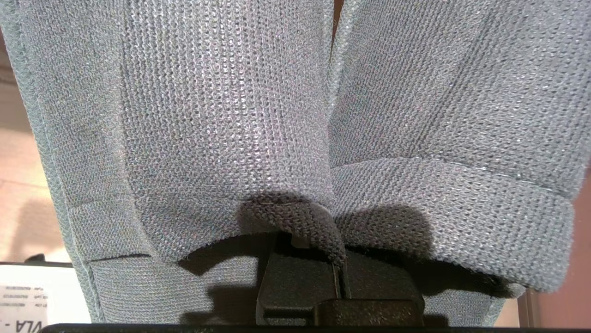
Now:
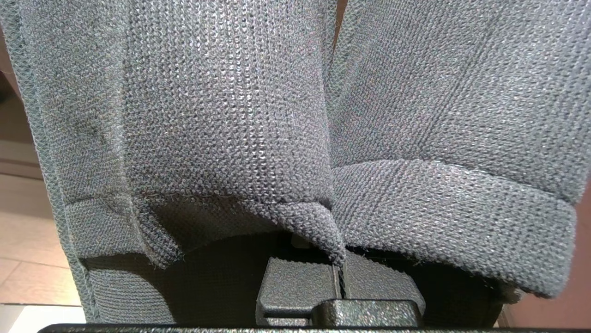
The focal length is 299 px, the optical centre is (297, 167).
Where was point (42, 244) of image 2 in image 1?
[21, 163]
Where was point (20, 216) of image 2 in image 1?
out of view
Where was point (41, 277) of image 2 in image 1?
[28, 199]
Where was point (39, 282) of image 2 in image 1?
[28, 204]
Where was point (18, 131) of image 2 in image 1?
out of view
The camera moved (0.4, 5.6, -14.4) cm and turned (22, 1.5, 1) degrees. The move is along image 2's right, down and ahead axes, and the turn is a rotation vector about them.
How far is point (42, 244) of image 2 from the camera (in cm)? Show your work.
Same point in image 1: (21, 163)
Lens distortion: small
With the camera's turn undone = (21, 163) rotated by (-22, -1.5, -1) degrees = (-15, 290)
Shift in x = -15 − 42 = -57 px
Pixels from centre = -15 − 297 = -312 px
Depth = (focal length × move right − pixels from centre × move ahead) / shift = (299 × 0.4 − (-312) × (-14.4)) / (-57) = (119.6 − 4492.8) / (-57) = -4373.2 / (-57) = 76.7 cm
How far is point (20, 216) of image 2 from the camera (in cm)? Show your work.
Same point in image 1: out of view, so can't triangulate
Depth by eye ≈ 82.2 cm
